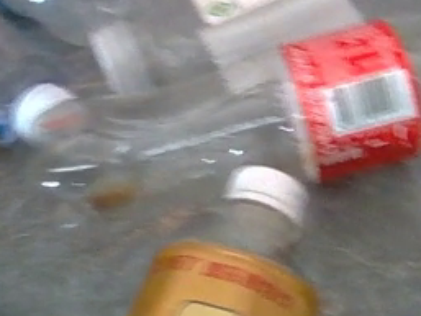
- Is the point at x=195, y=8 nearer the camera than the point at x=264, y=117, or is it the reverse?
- the point at x=264, y=117
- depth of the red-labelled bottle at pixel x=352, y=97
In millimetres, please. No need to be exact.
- 252 millimeters
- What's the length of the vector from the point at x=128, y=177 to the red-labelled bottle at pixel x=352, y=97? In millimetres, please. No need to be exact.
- 110 millimeters
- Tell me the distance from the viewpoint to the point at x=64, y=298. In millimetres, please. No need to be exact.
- 289 millimeters
